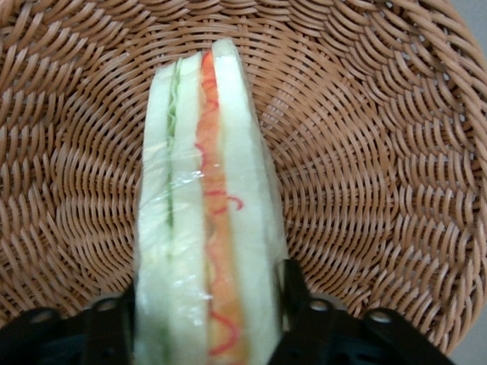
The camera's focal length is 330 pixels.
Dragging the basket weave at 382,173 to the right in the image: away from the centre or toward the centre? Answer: away from the centre
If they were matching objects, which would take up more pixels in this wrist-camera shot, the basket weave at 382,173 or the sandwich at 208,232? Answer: the sandwich
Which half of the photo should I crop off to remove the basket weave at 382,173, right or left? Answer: right
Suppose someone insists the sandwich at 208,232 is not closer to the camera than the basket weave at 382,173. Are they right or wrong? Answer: wrong
